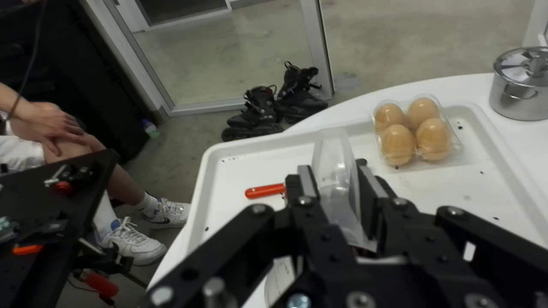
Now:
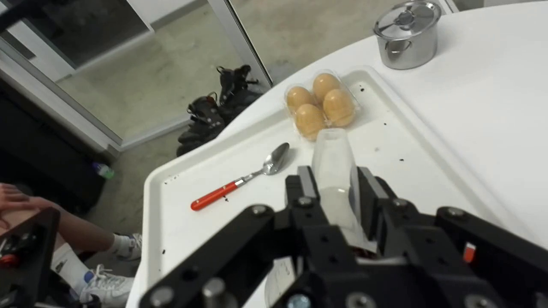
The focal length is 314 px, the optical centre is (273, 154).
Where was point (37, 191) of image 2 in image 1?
[89, 129]
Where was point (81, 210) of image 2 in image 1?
[121, 160]
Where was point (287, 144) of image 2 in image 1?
[364, 161]
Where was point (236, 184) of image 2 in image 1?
hidden
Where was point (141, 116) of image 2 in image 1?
[198, 88]
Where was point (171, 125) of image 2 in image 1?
[223, 105]
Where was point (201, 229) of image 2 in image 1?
hidden
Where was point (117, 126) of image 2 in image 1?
[174, 91]
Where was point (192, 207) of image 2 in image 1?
[246, 194]
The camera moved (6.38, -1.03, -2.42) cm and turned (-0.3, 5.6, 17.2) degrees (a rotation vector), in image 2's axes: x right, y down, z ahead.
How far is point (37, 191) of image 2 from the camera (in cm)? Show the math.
In image 1: (89, 129)
Lens distortion: small
With the camera's turn undone = (89, 129) rotated by (0.3, -5.6, -17.2) degrees = (46, 190)
Shift in x = 46 - 37 = 9 px, too small to triangulate
Estimated depth: about 197.1 cm
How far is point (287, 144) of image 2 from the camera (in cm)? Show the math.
In image 1: (364, 161)
Lens distortion: small
With the camera's turn undone = (364, 161) rotated by (0.3, -5.6, -17.2) degrees = (330, 137)
Shift in x = 330 - 287 = 43 px
Pixels from centre = 330 - 273 = 57 px
Depth = (focal length * move right - pixels from centre * move ahead) / shift = (314 * 6.38 - 57 * (-2.42)) / 43 = (2003.32 - (-137.94)) / 43 = 2141.26 / 43 = 49.8 cm
